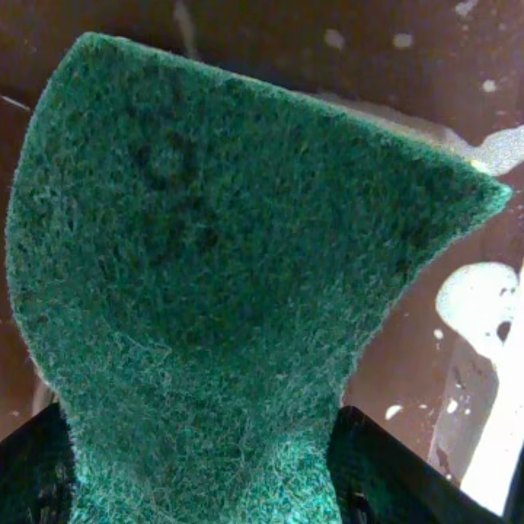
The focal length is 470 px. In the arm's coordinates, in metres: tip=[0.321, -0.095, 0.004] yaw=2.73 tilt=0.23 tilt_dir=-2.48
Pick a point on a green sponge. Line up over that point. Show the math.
Green sponge: pixel (214, 249)
Going straight down, the gripper lands at: (194, 412)
Gap right in the image ≈ 0.001 m
Gap up in the image ≈ 0.040 m
Image right, in the arm's axes = (cos(yaw), sin(yaw)) = (cos(2.73), sin(2.73)) = (-0.916, 0.400)
Image up, in the arm's axes = (-sin(yaw), cos(yaw)) = (-0.400, -0.916)
Move = gap right × image right + gap up × image up = 0.001 × (-0.916, 0.400) + 0.040 × (-0.400, -0.916) = (-0.017, -0.036) m
Goal = tip + move = (0.321, -0.095) + (-0.017, -0.036) = (0.304, -0.131) m
Length of the move = √((-0.017)² + (-0.036)²) = 0.040 m
Already lined up (within 0.02 m)? 0.040 ≥ 0.02, so no
